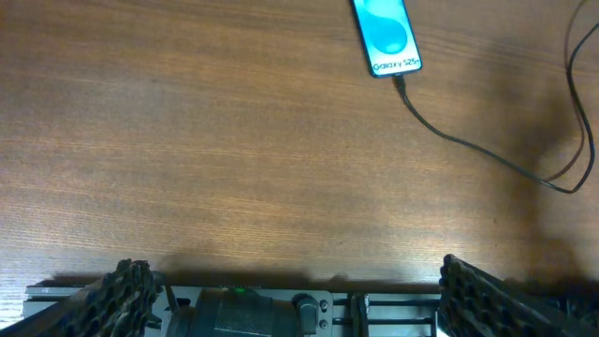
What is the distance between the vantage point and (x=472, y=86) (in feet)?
1.42

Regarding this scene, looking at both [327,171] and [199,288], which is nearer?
[199,288]

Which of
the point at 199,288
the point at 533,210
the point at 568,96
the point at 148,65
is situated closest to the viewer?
the point at 199,288

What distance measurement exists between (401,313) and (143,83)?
1.312 feet

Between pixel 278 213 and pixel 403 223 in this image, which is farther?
pixel 403 223

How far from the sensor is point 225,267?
1.108 ft

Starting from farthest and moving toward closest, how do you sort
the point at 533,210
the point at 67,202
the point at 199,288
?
the point at 533,210 → the point at 67,202 → the point at 199,288

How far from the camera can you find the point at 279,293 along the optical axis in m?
0.32

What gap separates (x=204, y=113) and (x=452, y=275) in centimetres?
33.0

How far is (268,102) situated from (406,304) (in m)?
0.29

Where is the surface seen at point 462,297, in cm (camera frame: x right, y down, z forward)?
(4.7, 3.7, 8.6)

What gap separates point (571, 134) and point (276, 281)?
48.0cm

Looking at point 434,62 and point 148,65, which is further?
point 434,62

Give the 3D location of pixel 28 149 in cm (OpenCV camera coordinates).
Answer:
(-29.3, -2.1, 32.4)

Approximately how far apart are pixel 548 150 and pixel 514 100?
8.8cm

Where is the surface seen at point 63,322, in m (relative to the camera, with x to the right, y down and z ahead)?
(-0.050, 0.032, 0.063)

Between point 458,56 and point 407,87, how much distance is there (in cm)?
10.0

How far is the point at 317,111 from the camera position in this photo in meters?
0.39

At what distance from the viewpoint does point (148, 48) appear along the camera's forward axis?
0.36 meters

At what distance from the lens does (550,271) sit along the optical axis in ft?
1.33

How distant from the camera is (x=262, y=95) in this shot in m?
0.38

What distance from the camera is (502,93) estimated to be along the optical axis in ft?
1.45

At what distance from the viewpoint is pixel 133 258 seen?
32.3 centimetres
